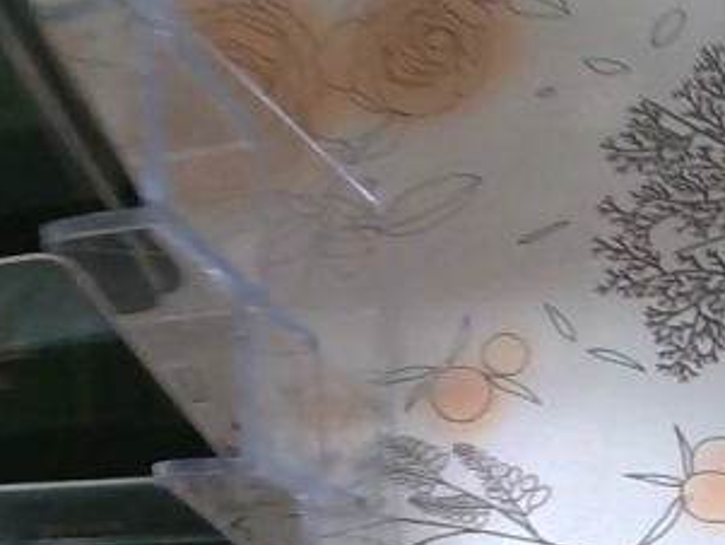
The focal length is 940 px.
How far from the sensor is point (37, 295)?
10.2 centimetres

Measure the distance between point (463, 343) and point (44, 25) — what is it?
10.6cm

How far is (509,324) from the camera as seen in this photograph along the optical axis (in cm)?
17.6

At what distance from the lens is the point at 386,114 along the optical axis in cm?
18.8

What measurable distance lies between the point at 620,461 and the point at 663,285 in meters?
0.03

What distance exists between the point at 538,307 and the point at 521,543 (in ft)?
0.14

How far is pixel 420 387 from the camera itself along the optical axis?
17.8 cm

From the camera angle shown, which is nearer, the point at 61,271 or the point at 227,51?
the point at 61,271

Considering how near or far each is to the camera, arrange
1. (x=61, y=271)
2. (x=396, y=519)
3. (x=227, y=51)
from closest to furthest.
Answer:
1. (x=61, y=271)
2. (x=396, y=519)
3. (x=227, y=51)

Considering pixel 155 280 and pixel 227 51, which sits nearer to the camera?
pixel 155 280

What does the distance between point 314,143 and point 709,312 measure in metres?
0.08

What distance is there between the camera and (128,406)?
11.7 cm

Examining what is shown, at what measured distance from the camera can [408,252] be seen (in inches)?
7.21

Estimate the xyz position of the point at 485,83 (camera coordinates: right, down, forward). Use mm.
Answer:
(23, -35, 184)

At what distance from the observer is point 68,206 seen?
0.10 m

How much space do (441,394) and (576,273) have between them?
0.03 metres

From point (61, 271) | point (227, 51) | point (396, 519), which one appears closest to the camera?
point (61, 271)

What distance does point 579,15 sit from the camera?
18.2 centimetres

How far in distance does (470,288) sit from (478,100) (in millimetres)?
36

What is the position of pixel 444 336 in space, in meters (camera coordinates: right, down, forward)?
(0.015, 0.012, 0.179)

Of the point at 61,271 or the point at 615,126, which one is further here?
the point at 615,126

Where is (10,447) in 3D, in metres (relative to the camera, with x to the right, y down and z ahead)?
(-0.049, 0.024, 0.127)

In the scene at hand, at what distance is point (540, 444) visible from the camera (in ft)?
0.56
